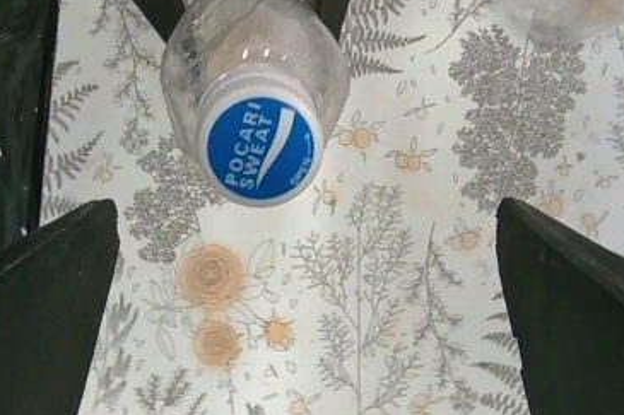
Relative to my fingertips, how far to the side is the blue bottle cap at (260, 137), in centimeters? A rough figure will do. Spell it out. left: one centimetre
